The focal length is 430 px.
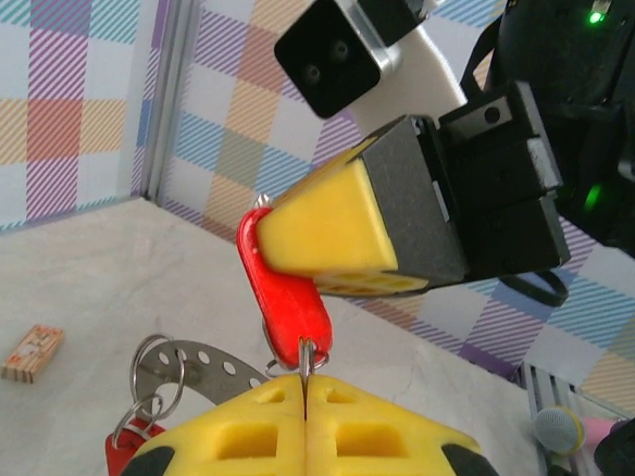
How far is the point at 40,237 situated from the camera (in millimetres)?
565

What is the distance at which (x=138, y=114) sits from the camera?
74.4 centimetres

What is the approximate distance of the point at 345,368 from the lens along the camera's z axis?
1.739ft

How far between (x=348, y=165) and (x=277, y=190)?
64.9 centimetres

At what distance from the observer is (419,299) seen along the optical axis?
720 millimetres

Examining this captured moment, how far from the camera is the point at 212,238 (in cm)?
72.2

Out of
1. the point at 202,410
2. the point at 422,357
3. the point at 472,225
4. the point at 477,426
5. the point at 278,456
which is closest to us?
the point at 278,456

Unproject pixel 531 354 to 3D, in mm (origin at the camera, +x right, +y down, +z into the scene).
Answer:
(337, 185, 682)

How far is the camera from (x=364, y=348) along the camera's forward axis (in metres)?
0.582

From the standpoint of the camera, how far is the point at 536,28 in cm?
19.8

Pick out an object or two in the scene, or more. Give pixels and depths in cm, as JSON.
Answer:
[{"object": "key", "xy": [287, 290], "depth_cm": 12.4}]

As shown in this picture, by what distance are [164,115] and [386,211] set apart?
742 millimetres

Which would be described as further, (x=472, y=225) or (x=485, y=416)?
(x=485, y=416)

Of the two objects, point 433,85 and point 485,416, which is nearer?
point 433,85

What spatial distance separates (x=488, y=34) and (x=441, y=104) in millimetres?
83

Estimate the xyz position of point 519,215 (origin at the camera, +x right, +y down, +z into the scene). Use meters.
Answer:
(0.069, -0.008, 0.147)

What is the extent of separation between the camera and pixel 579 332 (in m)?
0.649

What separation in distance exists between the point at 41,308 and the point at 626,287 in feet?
2.470
